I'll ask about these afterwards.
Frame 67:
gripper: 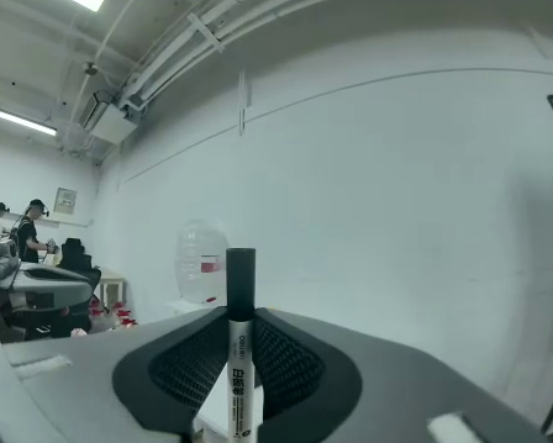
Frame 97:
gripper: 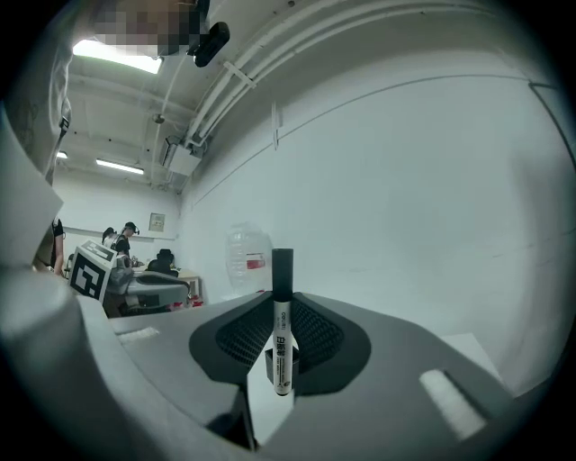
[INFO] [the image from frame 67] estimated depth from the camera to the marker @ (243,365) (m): 0.099
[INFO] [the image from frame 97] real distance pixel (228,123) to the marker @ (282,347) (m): 2.763
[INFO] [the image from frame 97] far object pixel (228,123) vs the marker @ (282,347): pixel (228,123)
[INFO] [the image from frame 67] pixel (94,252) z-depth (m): 2.603
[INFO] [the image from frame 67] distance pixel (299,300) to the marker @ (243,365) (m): 0.861
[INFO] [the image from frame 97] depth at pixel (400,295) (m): 0.462
